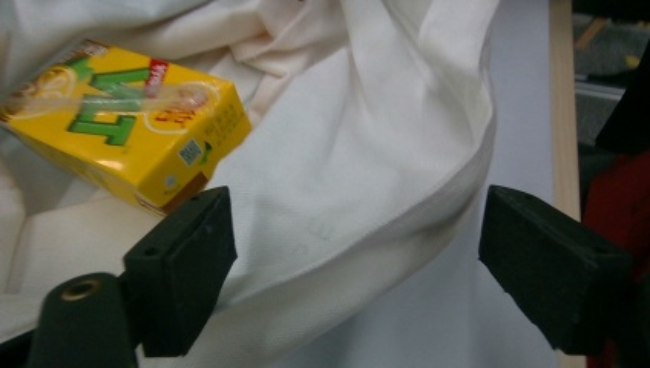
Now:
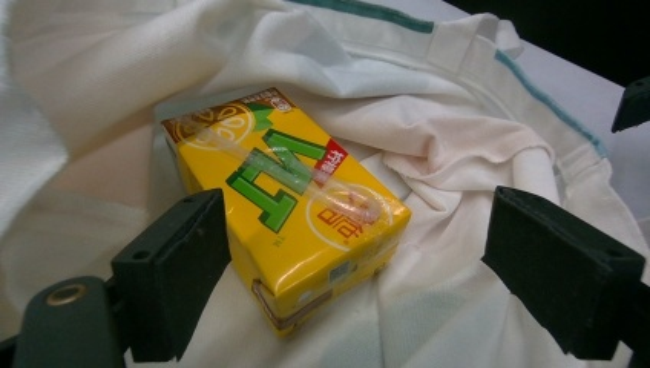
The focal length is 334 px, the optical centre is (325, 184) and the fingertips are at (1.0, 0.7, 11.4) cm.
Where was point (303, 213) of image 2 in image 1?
[142, 123]
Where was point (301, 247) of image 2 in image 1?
[148, 147]
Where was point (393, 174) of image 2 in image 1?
[245, 66]
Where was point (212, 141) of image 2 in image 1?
[42, 106]
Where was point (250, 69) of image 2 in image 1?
[37, 30]
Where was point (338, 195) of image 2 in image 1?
[168, 97]
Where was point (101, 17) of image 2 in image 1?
out of view
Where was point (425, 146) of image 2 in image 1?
[258, 22]
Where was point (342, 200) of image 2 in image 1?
[173, 99]
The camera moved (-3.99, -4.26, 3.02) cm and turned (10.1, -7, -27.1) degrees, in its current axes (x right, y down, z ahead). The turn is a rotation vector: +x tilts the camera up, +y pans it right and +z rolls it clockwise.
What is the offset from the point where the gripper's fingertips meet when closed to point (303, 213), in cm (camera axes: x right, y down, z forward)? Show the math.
In image 1: (142, 123)
Lens distortion: small
Without the rotation = (142, 123) rotated by (-10.1, 7, 27.1) degrees = (226, 121)
Shift in y = 121 - 213 = -92 px
Pixels from centre = 121 - 184 = -63 px
Depth = (focal length * move down - pixels from centre * move ahead) / shift = (334 * (-4.26) - (-63) * 3.02) / (-92) = (-1422.84 - (-190.26)) / (-92) = -1232.58 / (-92) = 13.4 cm
Right of the camera = (x - centre x) * depth / focal length = (303 - 325) * 13.4 / 334 = -0.9 cm
Down from the camera = (y - centre y) * depth / focal length = (213 - 184) * 13.4 / 334 = 1.2 cm
Offset = (right, down, depth) - fingertips = (-0.9, 1.2, 13.4) - (1.0, 0.7, 11.4) = (-1.9, 0.5, 2.0) cm
Would closing now pinch that exact spot? no
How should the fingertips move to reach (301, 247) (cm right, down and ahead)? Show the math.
In image 1: (148, 147)
Lens distortion: small
Without the rotation = (148, 147) rotated by (-10.1, 7, 27.1) degrees = (219, 142)
Shift in y = 142 - 247 = -105 px
Pixels from centre = 142 - 184 = -42 px
Depth = (focal length * move down - pixels from centre * move ahead) / shift = (334 * (-4.26) - (-42) * 3.02) / (-105) = (-1422.84 - (-126.84)) / (-105) = -1296 / (-105) = 12.3 cm
Right of the camera = (x - centre x) * depth / focal length = (301 - 325) * 12.3 / 334 = -0.9 cm
Down from the camera = (y - centre y) * depth / focal length = (247 - 184) * 12.3 / 334 = 2.3 cm
Offset = (right, down, depth) - fingertips = (-0.9, 2.3, 12.3) - (1.0, 0.7, 11.4) = (-1.9, 1.6, 0.9) cm
Would closing now pinch that exact spot? no
